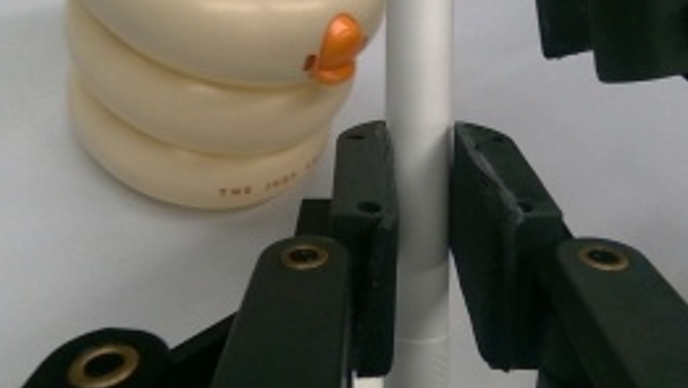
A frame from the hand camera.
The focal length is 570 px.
Give the depth of the barrel at pixel 418,51 relative to the camera. Give it in inches. Tell me briefly.

Maybe 3.5 inches.

Depth of point 221,32 from the viewer in inches? Answer in a sentence.

Point 221,32 sits about 6.0 inches away.

What distance is point 27,370 from the camera at in inches? Answer in a sentence.

It's 6.9 inches away.

How far is the barrel at pixel 418,51 from point 103,19 in inches? Tell me briefly.

About 4.4 inches apart.

As seen in the photo, which lies farther from the camera: point 502,355 or point 179,279? Answer in a sentence.

Point 179,279 is further.

